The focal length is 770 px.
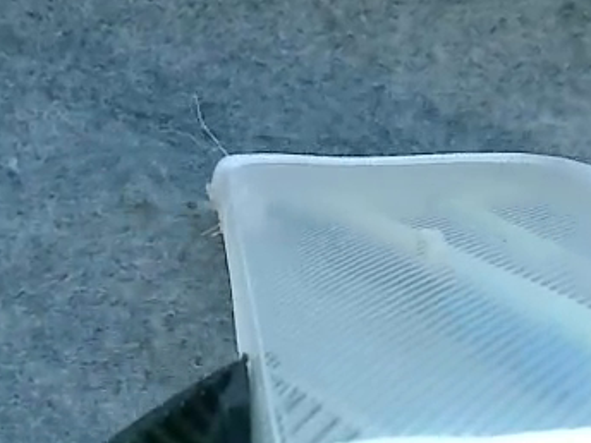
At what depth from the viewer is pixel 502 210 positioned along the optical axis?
25.2 cm

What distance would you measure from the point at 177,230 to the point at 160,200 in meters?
0.013

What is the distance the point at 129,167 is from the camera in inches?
11.39

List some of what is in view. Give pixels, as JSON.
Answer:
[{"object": "pouch", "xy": [497, 323]}]

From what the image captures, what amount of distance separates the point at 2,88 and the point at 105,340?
0.104 m

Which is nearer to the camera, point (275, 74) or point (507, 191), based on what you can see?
point (507, 191)

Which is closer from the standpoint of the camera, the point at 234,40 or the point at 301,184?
the point at 301,184

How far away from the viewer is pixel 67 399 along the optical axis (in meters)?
0.276

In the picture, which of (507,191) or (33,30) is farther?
(33,30)

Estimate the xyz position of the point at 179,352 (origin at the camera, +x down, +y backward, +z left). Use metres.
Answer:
(0.048, -0.277, 0.042)

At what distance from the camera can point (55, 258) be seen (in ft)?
0.934

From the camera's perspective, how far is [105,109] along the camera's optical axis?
29.3cm

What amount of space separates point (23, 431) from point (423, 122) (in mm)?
184

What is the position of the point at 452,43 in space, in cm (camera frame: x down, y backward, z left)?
(-6.5, -29.3, -5.8)

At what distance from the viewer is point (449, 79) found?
0.291m

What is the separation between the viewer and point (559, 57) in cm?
29.1

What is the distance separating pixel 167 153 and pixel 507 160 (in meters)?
0.124

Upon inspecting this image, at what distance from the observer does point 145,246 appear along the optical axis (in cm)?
28.4
